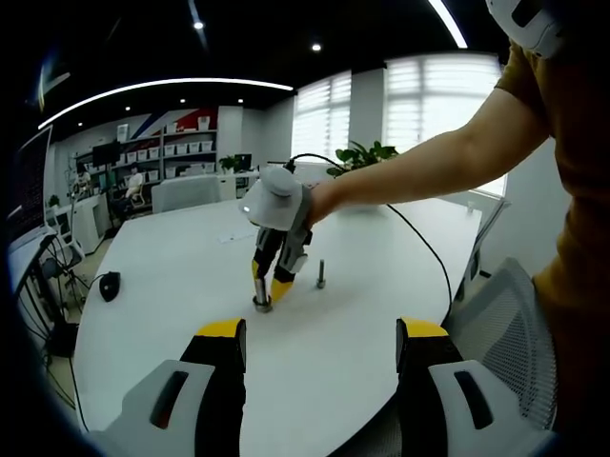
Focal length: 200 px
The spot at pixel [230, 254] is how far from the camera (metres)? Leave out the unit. 0.51
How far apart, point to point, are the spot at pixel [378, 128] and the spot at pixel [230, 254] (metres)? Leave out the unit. 2.61
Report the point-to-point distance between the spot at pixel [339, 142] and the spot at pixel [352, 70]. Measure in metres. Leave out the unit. 1.29
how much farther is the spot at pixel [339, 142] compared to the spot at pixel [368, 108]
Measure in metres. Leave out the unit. 0.67
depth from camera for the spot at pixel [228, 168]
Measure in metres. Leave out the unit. 2.99
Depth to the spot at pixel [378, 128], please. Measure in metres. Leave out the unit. 2.36
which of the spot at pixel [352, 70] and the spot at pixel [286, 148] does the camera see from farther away spot at pixel [286, 148]
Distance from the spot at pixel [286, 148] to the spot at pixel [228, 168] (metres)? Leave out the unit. 1.71
